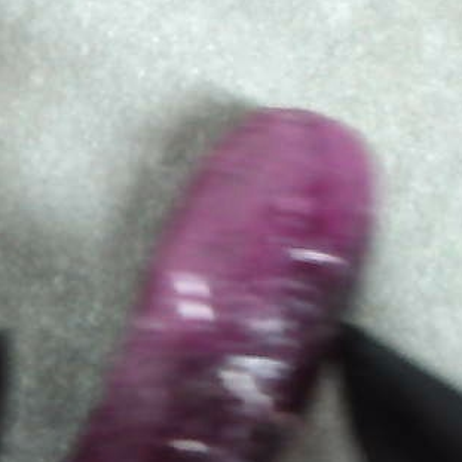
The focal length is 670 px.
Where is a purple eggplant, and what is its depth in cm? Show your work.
Pixel: (256, 265)
Endpoints: (131, 323), (305, 402)
Span in the image = √((305 - 131)² + (402 - 323)²) = 191 px
Actual span ≈ 3.4 cm
Distance = focal length × actual span / span in the image = 670 × 3.4 / 191 = 11.9 cm
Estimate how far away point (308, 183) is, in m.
0.121
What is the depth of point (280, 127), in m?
0.129
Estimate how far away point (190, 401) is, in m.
0.112
